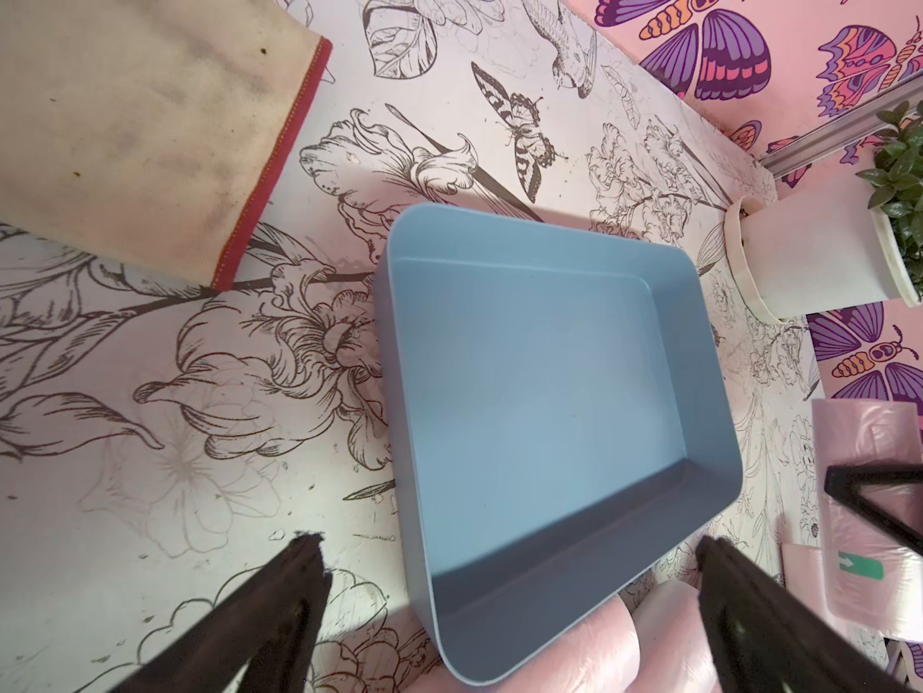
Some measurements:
(1) What's the lateral misalignment of the blue box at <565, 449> relative to the jaws?
Solution: Right 0.031 meters.
(2) How far is the pink roll at <592, 662> from the fingertips, broken down into sideways, up-down and forward-back?
Solution: Right 0.034 meters, down 0.107 meters and forward 0.030 meters.
(3) In gripper-forward terms, how far away is the blue box from the tips?
Solution: 0.127 meters.
